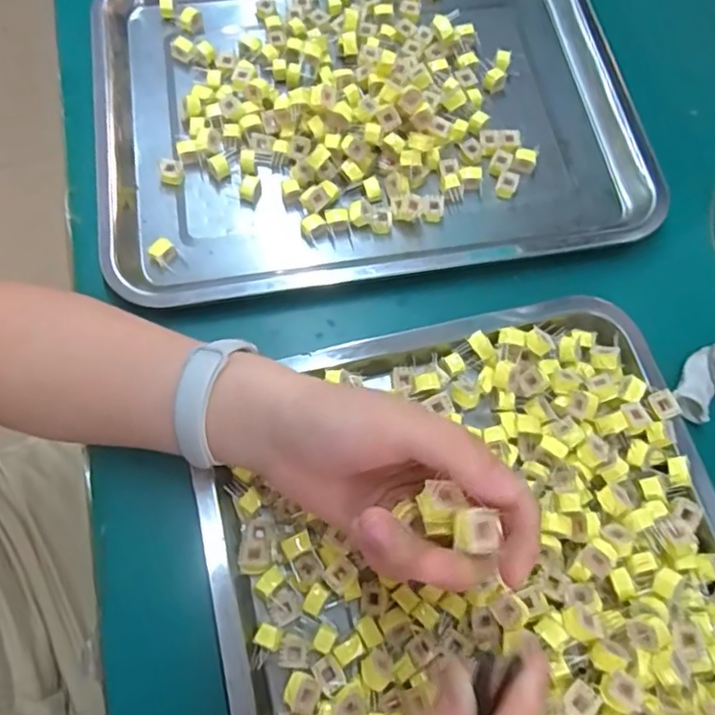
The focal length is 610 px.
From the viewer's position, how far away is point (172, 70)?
45.3 cm

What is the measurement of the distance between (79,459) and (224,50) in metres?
0.367

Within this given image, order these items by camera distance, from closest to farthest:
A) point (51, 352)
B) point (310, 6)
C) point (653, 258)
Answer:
1. point (51, 352)
2. point (310, 6)
3. point (653, 258)

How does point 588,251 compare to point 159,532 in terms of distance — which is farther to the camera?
point 588,251

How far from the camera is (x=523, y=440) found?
38.4 cm

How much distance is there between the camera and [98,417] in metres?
0.326

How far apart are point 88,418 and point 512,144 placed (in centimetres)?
34.3

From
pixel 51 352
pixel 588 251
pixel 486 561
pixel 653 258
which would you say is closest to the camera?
pixel 486 561

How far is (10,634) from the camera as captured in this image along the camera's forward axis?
0.443 meters

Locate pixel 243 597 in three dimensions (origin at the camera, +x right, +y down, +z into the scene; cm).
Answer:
(-6.4, 13.3, 35.2)

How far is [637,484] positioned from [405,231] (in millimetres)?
219

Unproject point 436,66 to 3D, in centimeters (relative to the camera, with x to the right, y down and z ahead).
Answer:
(6.2, -22.9, 46.6)

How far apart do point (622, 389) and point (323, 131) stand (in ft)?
0.857

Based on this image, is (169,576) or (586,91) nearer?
(169,576)

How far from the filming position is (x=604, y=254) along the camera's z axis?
0.428 meters

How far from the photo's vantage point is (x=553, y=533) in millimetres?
351

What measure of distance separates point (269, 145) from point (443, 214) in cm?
13.5

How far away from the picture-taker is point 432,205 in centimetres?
42.9

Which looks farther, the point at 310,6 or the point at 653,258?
the point at 653,258

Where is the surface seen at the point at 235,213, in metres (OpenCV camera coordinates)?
(-0.089, -0.105, 0.434)

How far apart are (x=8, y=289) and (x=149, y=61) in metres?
0.222

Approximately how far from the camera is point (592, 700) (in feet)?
1.020

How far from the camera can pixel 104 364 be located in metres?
0.319
